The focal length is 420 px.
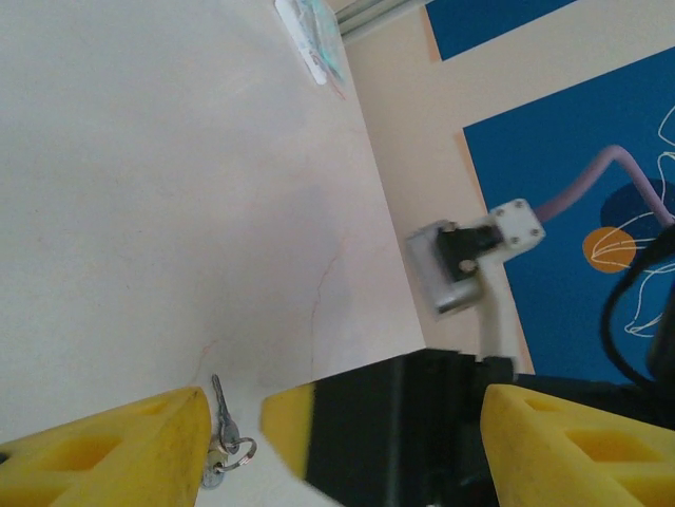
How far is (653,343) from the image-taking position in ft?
0.490

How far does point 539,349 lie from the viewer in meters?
0.575

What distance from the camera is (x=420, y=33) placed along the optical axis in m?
0.649

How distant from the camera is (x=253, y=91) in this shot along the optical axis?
33.5cm

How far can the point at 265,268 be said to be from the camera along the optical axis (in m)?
0.280

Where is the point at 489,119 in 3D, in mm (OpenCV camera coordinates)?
(223, -193, 608)

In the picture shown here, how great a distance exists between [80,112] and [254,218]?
12.4cm

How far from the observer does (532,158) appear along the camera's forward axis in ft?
1.917

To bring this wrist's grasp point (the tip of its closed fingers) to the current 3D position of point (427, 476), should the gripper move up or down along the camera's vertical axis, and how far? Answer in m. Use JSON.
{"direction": "down", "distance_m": 0.045}

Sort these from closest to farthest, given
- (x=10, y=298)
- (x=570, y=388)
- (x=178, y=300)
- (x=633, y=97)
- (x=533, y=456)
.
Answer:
(x=533, y=456) < (x=10, y=298) < (x=570, y=388) < (x=178, y=300) < (x=633, y=97)

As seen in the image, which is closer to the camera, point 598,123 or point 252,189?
point 252,189

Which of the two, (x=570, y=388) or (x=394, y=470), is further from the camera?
(x=570, y=388)

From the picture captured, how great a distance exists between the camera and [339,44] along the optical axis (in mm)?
586

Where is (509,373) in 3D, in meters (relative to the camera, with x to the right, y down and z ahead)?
(0.058, 0.041, 0.139)

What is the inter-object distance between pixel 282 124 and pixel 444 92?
0.367 metres

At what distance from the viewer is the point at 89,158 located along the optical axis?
0.596ft

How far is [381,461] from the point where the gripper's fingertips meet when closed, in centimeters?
6.4

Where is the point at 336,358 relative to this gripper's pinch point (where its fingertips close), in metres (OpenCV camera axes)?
(-0.003, 0.052, 0.243)

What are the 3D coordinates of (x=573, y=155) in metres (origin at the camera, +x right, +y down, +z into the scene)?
(0.322, -0.131, 0.564)

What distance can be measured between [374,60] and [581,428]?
69.8 cm

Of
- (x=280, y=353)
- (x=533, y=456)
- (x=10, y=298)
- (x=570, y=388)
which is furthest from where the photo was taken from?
(x=280, y=353)

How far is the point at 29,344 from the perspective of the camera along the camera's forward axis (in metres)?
0.141

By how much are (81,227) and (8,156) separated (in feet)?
0.114

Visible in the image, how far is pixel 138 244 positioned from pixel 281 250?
0.123 meters

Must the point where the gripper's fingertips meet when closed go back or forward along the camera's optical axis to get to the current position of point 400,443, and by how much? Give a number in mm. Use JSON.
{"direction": "forward", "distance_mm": 53}

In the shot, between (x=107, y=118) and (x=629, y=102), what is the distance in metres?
0.615

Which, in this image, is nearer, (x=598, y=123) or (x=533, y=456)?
(x=533, y=456)
